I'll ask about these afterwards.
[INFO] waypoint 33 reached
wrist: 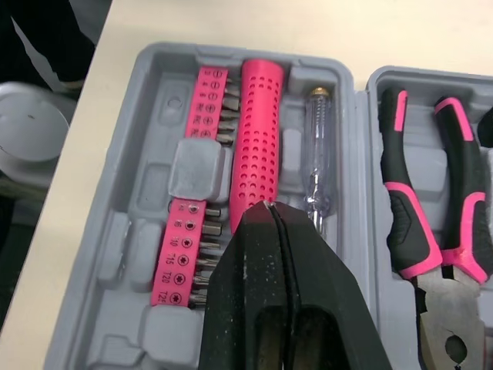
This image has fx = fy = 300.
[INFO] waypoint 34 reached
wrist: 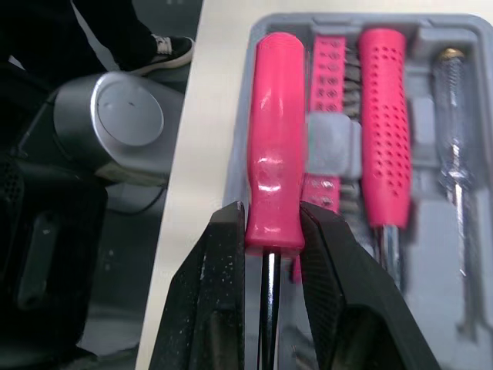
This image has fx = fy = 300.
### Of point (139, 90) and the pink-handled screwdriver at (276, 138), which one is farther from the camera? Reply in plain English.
Between the pink-handled screwdriver at (276, 138) and point (139, 90), the more distant from the lens is point (139, 90).

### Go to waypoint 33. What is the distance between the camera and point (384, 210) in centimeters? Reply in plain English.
The distance from the camera to point (384, 210) comes out to 14.1 cm.

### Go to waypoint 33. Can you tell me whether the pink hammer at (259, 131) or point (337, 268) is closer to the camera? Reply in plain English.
When the pink hammer at (259, 131) and point (337, 268) are compared by distance to the camera, the closer is point (337, 268).

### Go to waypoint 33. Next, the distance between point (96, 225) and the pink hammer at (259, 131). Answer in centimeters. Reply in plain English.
The straight-line distance between point (96, 225) and the pink hammer at (259, 131) is 8.5 cm.

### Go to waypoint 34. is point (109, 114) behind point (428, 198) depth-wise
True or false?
true

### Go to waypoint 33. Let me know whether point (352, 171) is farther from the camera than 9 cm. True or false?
true

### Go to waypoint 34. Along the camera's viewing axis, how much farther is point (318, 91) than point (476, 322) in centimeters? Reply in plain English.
The range offset of point (318, 91) beyond point (476, 322) is 3.1 cm.

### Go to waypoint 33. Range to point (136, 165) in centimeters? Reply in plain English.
The camera sees point (136, 165) at a depth of 15.3 cm.

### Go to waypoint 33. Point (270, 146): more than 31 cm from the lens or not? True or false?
false

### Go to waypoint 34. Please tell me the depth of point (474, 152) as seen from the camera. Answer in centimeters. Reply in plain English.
The estimated depth of point (474, 152) from the camera is 13.4 cm.

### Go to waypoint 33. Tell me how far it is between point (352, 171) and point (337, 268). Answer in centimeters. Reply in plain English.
The straight-line distance between point (352, 171) and point (337, 268) is 8.8 cm.

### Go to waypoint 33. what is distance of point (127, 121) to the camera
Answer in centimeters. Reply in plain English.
In camera coordinates, point (127, 121) has a depth of 14.6 cm.

